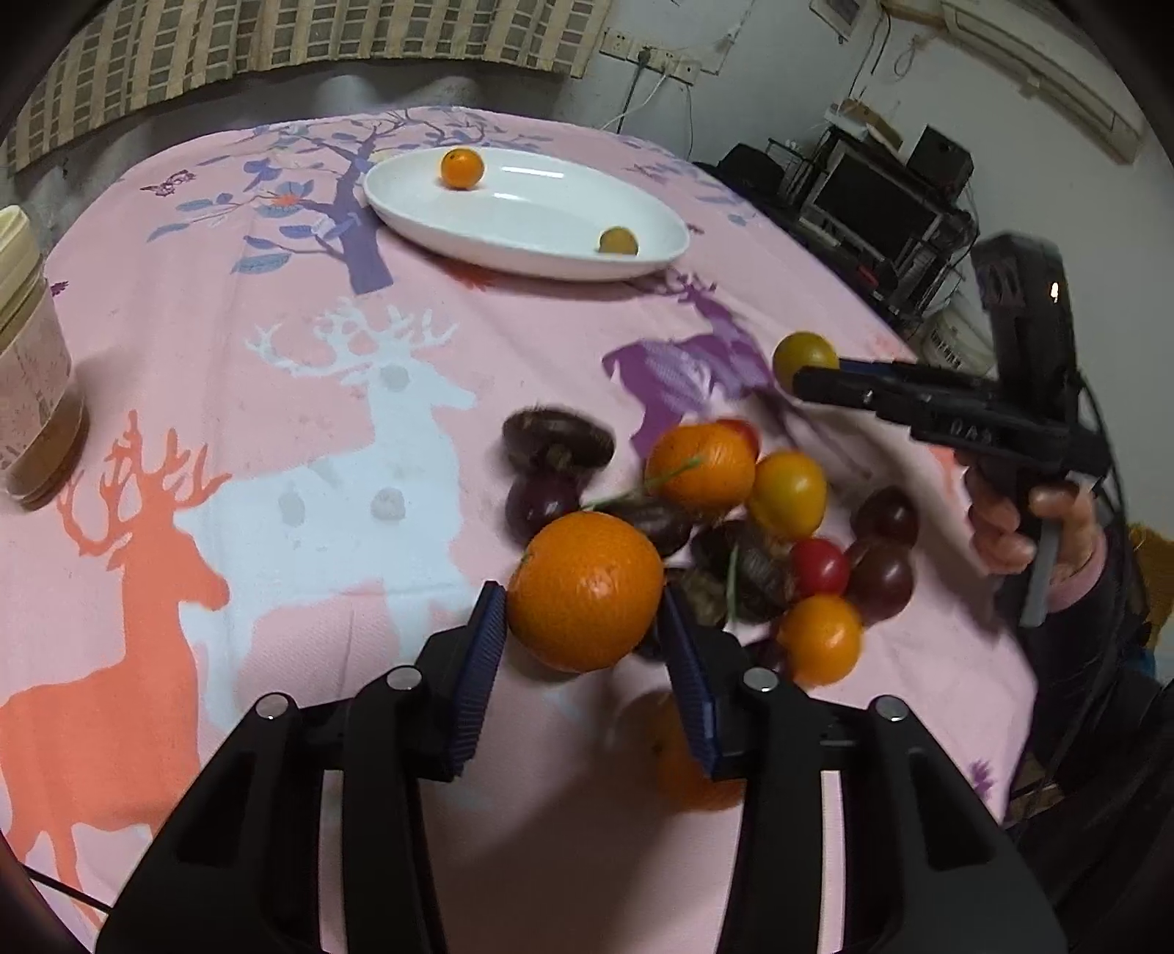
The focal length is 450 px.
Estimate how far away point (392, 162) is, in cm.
27.6
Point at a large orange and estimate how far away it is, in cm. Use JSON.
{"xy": [585, 591], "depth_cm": 10.5}
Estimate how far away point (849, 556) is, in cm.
18.0
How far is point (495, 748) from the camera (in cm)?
11.5
